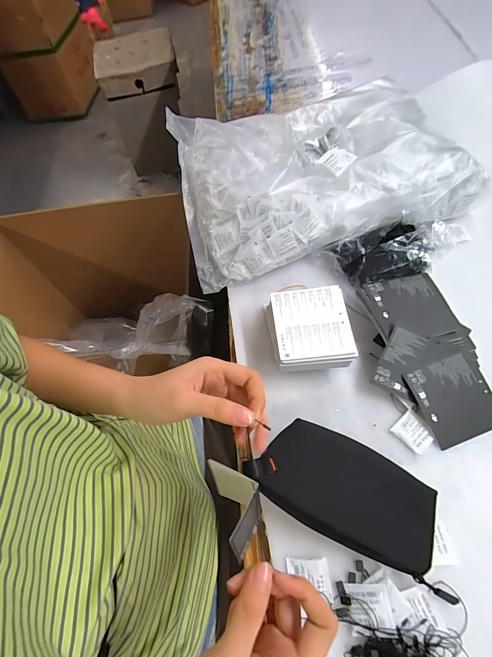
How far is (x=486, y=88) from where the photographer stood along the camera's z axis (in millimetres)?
810

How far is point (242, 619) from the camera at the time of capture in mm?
163

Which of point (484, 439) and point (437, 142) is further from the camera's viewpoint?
point (437, 142)

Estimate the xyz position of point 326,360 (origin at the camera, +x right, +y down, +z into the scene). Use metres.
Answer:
(0.096, 0.044, 0.369)

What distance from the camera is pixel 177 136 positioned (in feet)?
1.982

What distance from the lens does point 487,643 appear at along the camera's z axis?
26.4cm

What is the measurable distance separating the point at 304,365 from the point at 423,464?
17.9cm

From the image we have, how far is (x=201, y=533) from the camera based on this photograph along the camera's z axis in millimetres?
333

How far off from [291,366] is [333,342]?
0.192ft

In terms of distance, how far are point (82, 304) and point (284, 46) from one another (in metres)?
1.099

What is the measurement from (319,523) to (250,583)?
0.119m

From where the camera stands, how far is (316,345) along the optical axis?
377mm

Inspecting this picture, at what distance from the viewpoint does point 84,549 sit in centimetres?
22.0

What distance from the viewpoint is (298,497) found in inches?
10.74

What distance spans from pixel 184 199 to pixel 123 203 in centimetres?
47.2

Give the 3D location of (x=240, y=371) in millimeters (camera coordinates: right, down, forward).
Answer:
(-6, 40, 251)

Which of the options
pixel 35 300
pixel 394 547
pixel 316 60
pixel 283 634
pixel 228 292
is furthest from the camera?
pixel 35 300

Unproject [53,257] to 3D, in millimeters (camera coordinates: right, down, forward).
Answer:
(-678, -235, 1037)

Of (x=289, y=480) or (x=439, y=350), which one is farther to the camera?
(x=439, y=350)

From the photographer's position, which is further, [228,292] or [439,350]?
[228,292]

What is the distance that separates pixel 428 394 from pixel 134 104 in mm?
2240

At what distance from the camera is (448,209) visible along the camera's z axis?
0.531m

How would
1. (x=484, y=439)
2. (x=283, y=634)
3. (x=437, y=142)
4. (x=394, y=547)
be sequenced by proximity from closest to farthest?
(x=283, y=634) → (x=394, y=547) → (x=484, y=439) → (x=437, y=142)
